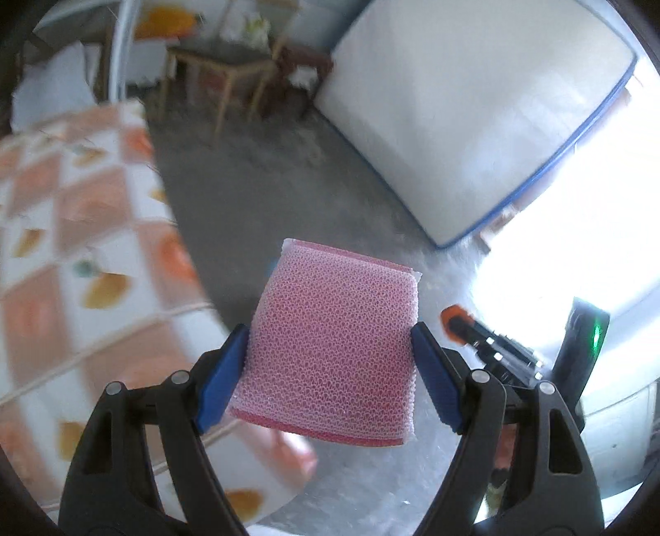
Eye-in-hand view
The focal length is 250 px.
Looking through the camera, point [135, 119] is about 0.250 meters away.
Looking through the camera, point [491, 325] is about 1.206 meters away.
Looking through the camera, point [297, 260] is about 0.137 meters away.
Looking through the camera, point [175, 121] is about 0.920 meters away.
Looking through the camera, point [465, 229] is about 1.156 meters away.
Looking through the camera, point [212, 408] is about 0.066 meters away.
